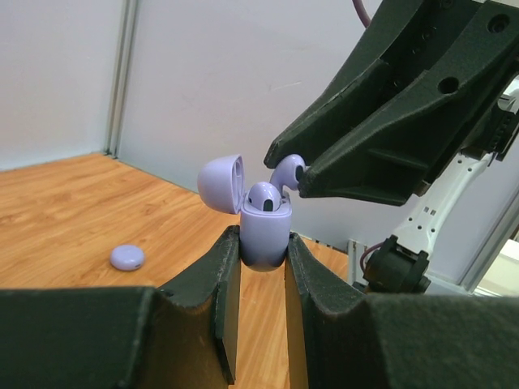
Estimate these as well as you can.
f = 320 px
Q1. What's the depth of the earbud near 289,170 in this frame? In millimeters, please.
A1. 131 millimetres

Q2. From where this photo was taken, how far away is the lid near 220,178? In millimeters, please.
A2. 120 millimetres

Q3. Find the distance between the lid near 220,178 and the earbud near 289,170. In millimeters, please.
A3. 29 millimetres

Q4. Find the true width of the lilac disc. In millimeters, please.
A4. 47 millimetres

Q5. need width of the lid near 220,178
In millimeters, please.
A5. 19 millimetres

